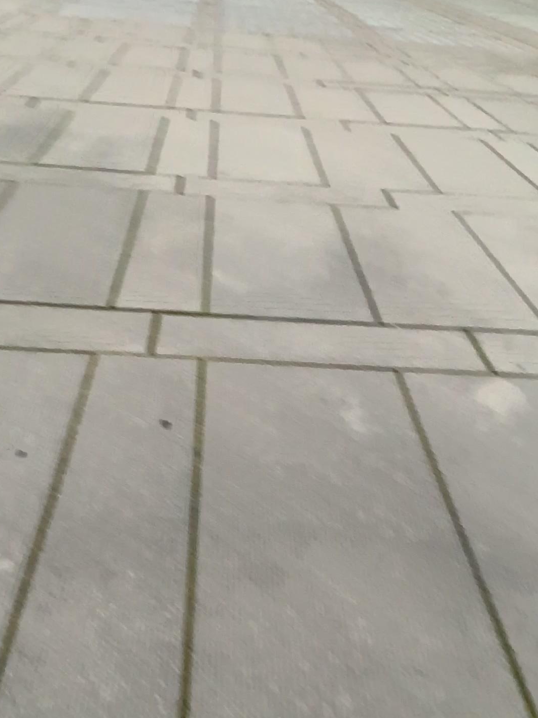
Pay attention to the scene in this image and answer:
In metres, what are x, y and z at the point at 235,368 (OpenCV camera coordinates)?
(-0.13, 0.04, 2.98)

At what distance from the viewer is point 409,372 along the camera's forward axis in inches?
122

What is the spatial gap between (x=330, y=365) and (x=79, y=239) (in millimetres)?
1694

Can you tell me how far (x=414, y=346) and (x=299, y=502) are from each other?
1.21m

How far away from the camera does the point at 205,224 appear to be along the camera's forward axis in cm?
450

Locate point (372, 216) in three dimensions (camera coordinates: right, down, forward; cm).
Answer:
(62, -85, 489)

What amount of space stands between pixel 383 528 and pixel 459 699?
58 cm

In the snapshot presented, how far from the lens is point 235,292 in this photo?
11.9 feet

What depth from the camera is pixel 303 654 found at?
1.80m

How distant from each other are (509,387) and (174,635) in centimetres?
177

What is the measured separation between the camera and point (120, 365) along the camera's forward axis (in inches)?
115

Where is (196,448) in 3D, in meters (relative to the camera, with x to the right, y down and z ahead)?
(-0.22, 0.28, 2.49)

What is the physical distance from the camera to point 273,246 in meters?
4.27

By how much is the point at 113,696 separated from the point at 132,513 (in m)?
0.61

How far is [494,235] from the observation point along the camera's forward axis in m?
4.77

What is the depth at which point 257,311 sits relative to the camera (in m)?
3.47

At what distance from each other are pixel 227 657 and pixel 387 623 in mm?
403

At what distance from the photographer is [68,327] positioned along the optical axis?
10.4 feet
